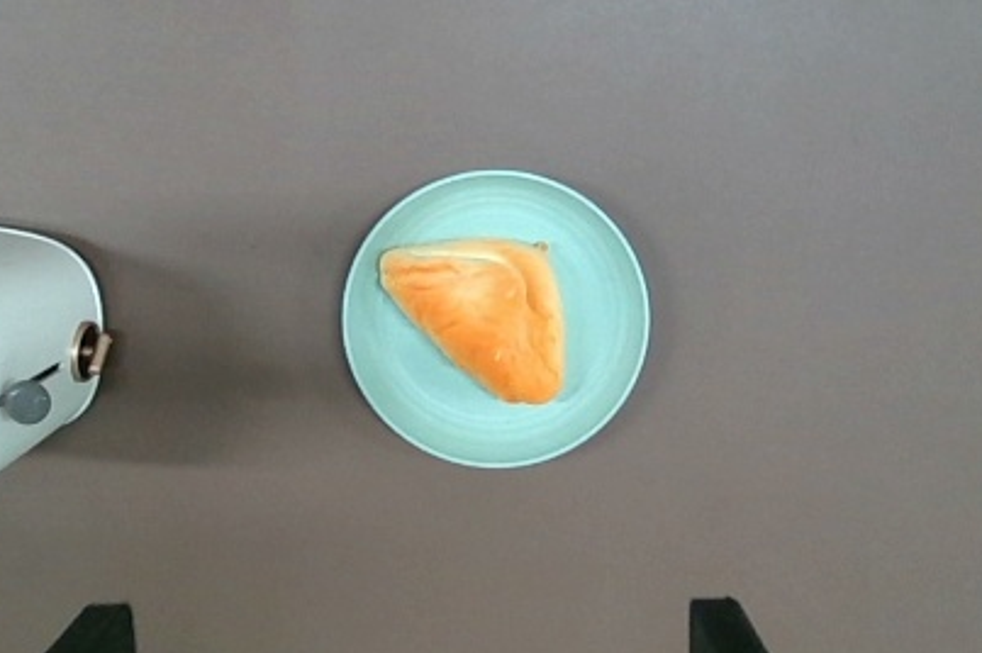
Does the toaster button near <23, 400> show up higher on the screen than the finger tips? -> yes
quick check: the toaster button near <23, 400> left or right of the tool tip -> left
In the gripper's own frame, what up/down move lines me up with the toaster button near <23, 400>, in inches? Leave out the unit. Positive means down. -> 2.4
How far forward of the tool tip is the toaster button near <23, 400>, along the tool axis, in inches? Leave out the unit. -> 13.4
